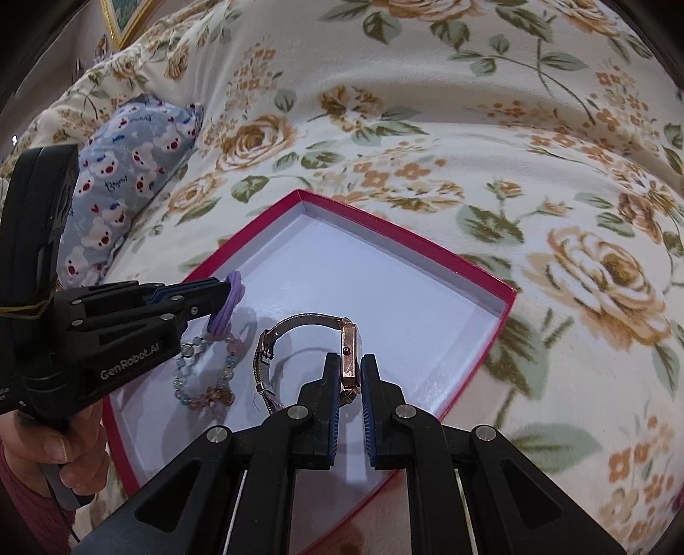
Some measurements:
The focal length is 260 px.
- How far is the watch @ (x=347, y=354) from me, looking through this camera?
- Approx. 12.4 centimetres
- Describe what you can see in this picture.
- Two black grippers work over a shallow white box with a red rim, one at a watch and the other holding something purple near a beaded bracelet, on fabric printed with flowers.
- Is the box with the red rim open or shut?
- It is open.
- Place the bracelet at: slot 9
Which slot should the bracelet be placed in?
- The bracelet should go in slot 9.
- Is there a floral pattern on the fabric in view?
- Yes, the fabric has a floral pattern.
